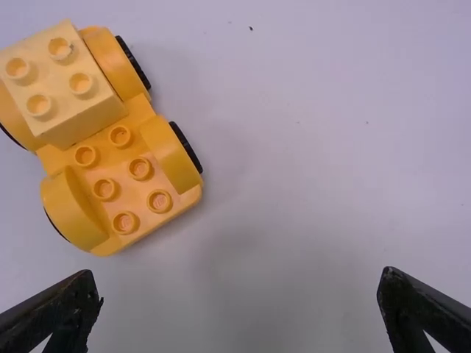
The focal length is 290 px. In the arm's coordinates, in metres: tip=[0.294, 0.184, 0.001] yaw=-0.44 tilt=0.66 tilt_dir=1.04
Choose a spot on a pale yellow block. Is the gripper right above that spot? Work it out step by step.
Pale yellow block: at (62, 84)
Going straight down, the gripper lands at: (233, 272)
Offset right in the image ≈ -0.064 m
Offset up in the image ≈ 0.072 m
Image right, in the arm's axes = (cos(yaw), sin(yaw)) = (cos(-0.44), sin(-0.44)) = (0.905, -0.426)
Image up, in the arm's axes = (-sin(yaw), cos(yaw)) = (0.426, 0.905)
Move = offset right · image right + offset up · image up = -0.064 · (0.905, -0.426) + 0.072 · (0.426, 0.905) = (-0.027, 0.092) m
Goal = tip + move = (0.294, 0.184) + (-0.027, 0.092) = (0.267, 0.276) m
Length of the move = √((-0.027)² + 0.092²) = 0.096 m
Lined up (within 0.02 m)? 0.096 ≥ 0.02, so no
